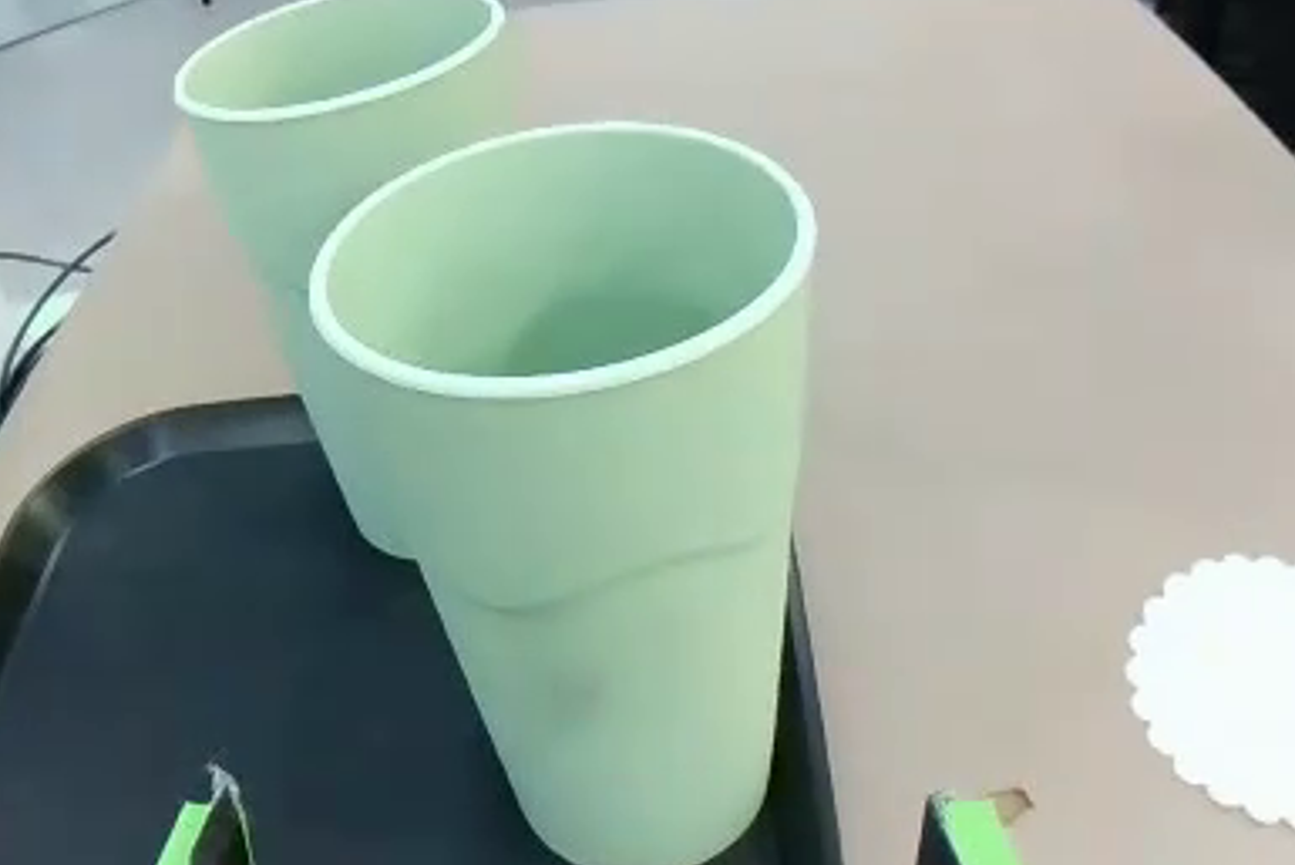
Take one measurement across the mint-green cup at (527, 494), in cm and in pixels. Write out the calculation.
Actual size ~ 7.3 cm
Opposite edges: (383, 486), (793, 510)
Size in pixels = sqrt((793 - 383)**2 + (510 - 486)**2) = 411 px
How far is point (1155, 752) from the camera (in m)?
0.29
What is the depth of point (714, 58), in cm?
63.8
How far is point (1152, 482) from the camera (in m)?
0.36
